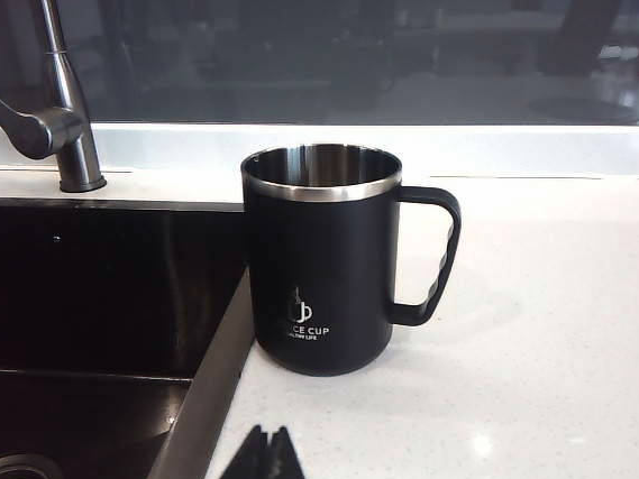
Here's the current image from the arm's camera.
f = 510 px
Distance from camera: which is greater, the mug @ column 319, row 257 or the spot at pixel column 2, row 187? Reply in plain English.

Measured from the camera, the farther of the mug @ column 319, row 257 and the spot at pixel column 2, row 187 is the spot at pixel column 2, row 187.

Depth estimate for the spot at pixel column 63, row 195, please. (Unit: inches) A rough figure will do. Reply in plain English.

The spot at pixel column 63, row 195 appears at a camera distance of 22 inches.

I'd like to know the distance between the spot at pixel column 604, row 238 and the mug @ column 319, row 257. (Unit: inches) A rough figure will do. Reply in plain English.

The direct distance between the spot at pixel column 604, row 238 and the mug @ column 319, row 257 works out to 13 inches.

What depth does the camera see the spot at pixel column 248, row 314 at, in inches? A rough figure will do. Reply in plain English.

Along the camera's viewing axis, the spot at pixel column 248, row 314 is 13 inches out.

